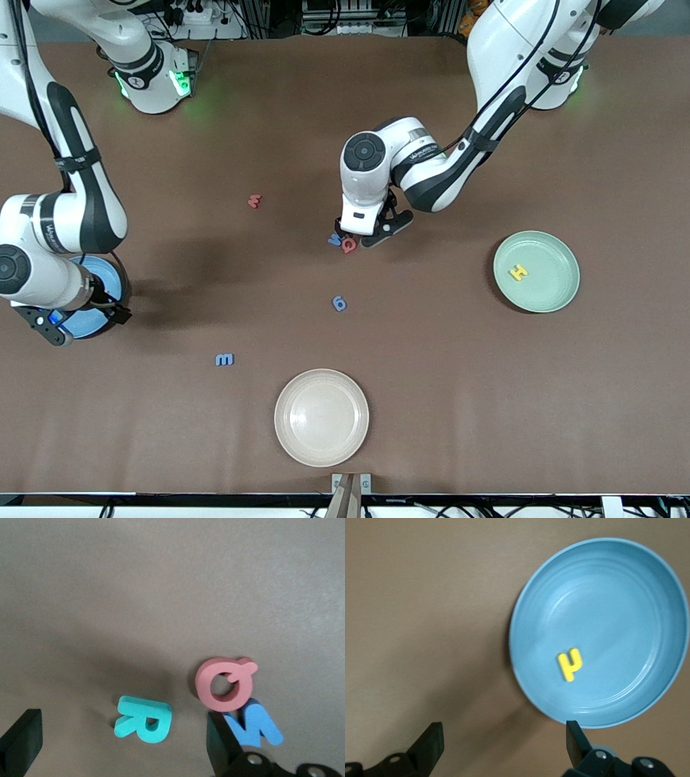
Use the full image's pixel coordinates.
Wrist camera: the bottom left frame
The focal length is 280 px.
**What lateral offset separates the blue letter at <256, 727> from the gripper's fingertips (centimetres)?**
The sideways correction needed to align the end effector with the blue letter at <256, 727> is 7.9 centimetres right.

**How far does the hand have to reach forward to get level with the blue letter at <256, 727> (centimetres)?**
Ignoring sideways offset, the blue letter at <256, 727> is ahead of the fingertips along the tool axis by 0.5 centimetres.

